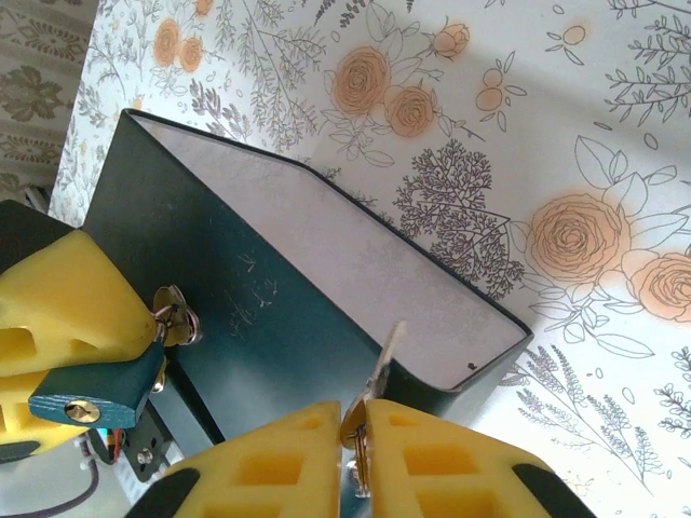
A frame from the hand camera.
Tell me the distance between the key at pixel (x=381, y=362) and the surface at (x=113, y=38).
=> about 18.3 inches
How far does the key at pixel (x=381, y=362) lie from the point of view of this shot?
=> about 4.1 inches
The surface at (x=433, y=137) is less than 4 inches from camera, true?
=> no
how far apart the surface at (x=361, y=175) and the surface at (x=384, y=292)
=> about 4.8 inches
